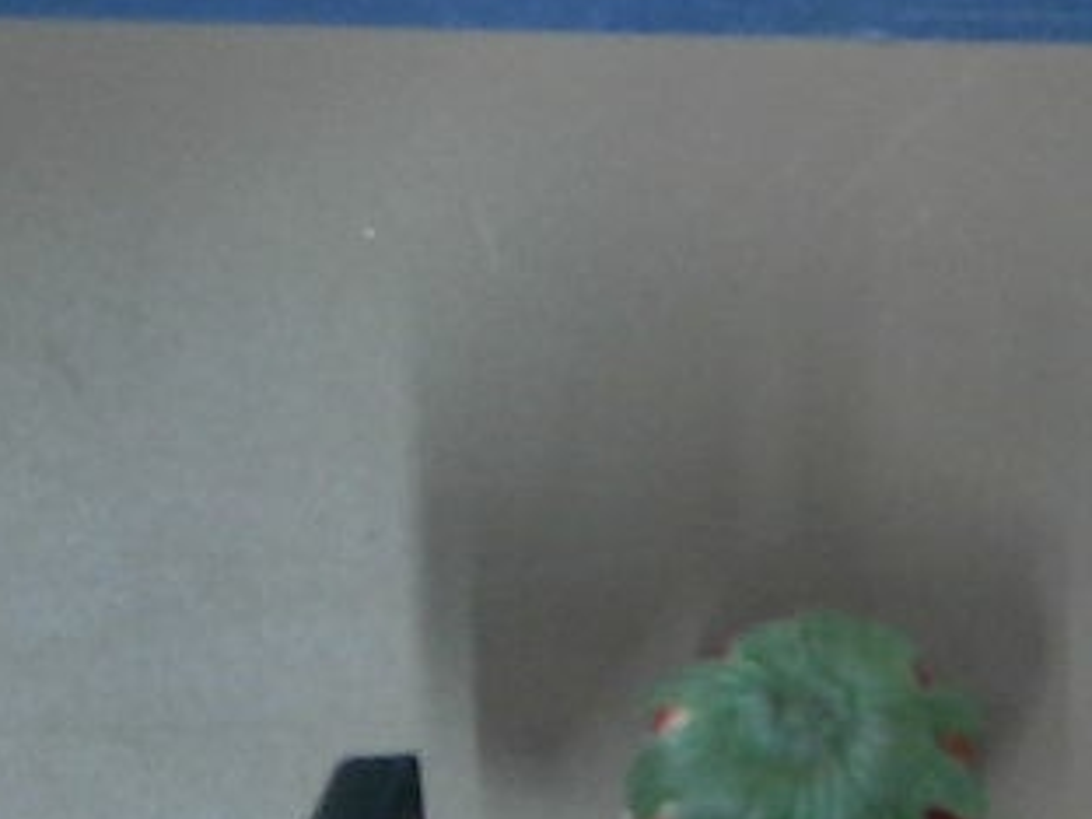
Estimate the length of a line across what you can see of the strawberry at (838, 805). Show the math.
Real size ≈ 3.0 cm
Edges: (628, 805), (981, 805)
Apparent size = 981 - 628 = 353 px
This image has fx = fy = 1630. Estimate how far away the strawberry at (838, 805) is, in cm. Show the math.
Distance from the camera = focal length × real size / apparent size = 1630 × 3.0 / 353 = 13.9 cm
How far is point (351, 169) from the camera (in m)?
0.155
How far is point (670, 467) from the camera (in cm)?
15.9
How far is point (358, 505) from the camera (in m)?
0.158
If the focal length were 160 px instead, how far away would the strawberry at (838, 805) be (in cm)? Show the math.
Distance from the camera = focal length × real size / apparent size = 160 × 3.0 / 353 = 1.4 cm
